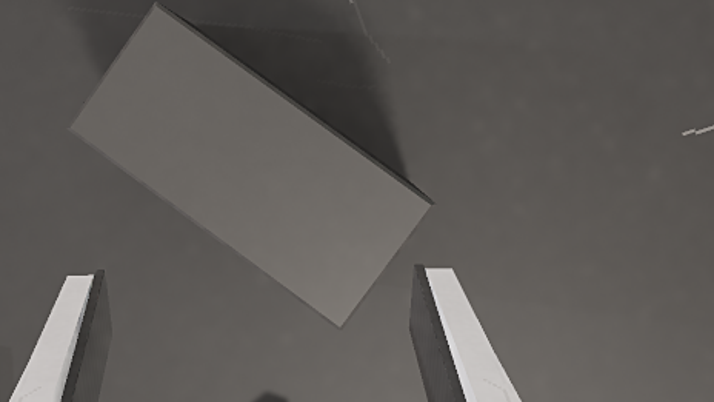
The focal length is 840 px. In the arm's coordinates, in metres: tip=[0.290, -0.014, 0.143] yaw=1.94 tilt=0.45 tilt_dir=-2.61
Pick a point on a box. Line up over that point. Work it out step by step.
Box: pixel (251, 165)
Going straight down, the gripper lands at: (283, 219)
Gap right in the picture ≈ -0.006 m
Gap up in the picture ≈ 0.011 m
Picture right, in the arm's axes = (cos(yaw), sin(yaw)) = (cos(1.94), sin(1.94)) = (-0.361, 0.933)
Picture up, in the arm's axes = (-sin(yaw), cos(yaw)) = (-0.933, -0.361)
Move = gap right × picture right + gap up × picture up = -0.006 × (-0.361, 0.933) + 0.011 × (-0.933, -0.361) = (-0.008, -0.010) m
Target = tip + move = (0.290, -0.014) + (-0.008, -0.010) = (0.282, -0.024) m
Distance to move = √((-0.008)² + (-0.010)²) = 0.013 m
Lined up before the move (within 0.02 m)? 0.013 < 0.02, so yes
